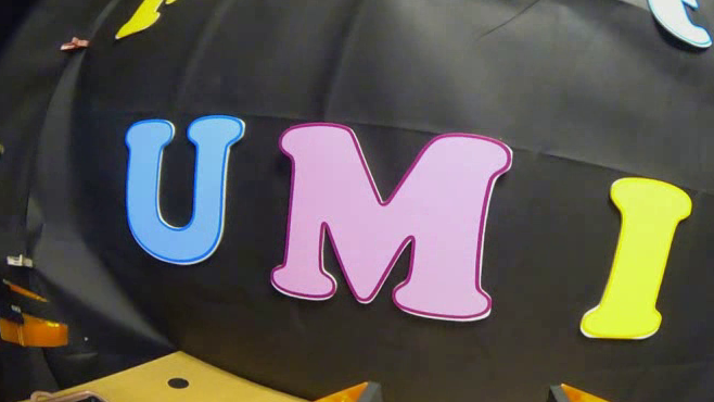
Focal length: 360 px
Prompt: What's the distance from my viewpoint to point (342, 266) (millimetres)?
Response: 543 millimetres

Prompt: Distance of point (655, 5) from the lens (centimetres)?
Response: 40.0 centimetres

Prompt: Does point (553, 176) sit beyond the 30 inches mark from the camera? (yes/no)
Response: no

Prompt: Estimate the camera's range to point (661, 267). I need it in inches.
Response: 15.1 inches

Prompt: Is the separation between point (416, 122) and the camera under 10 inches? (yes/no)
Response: no

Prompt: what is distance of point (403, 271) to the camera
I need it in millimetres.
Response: 513 millimetres

